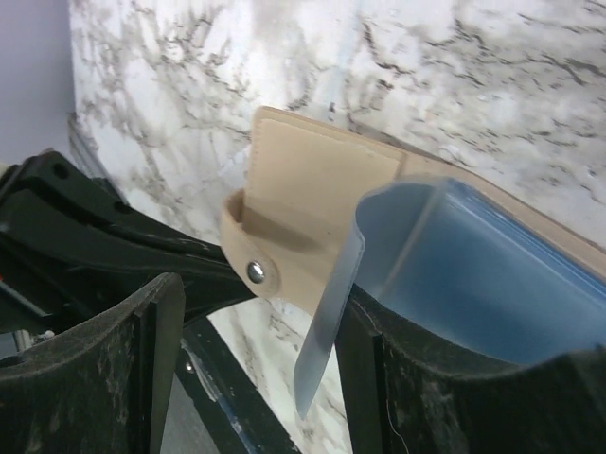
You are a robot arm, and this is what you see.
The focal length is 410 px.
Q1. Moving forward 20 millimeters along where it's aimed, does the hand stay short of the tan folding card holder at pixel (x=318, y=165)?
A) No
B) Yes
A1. B) Yes

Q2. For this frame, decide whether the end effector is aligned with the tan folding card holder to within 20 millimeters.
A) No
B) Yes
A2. A) No

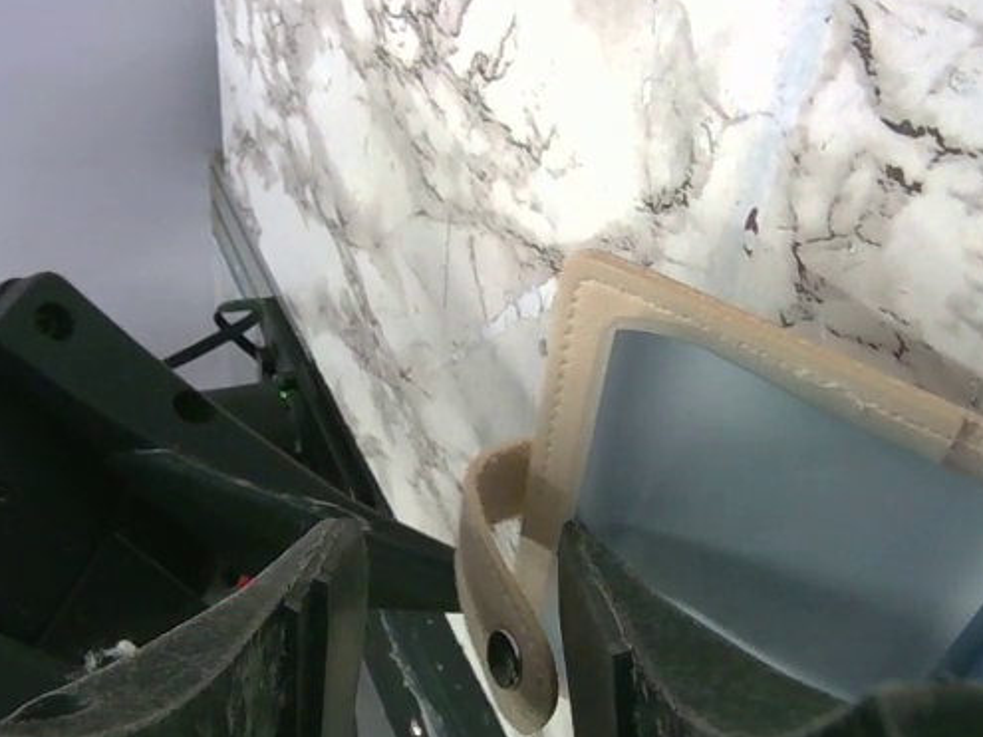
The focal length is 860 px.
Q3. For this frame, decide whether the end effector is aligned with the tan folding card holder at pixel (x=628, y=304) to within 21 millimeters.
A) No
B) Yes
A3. A) No

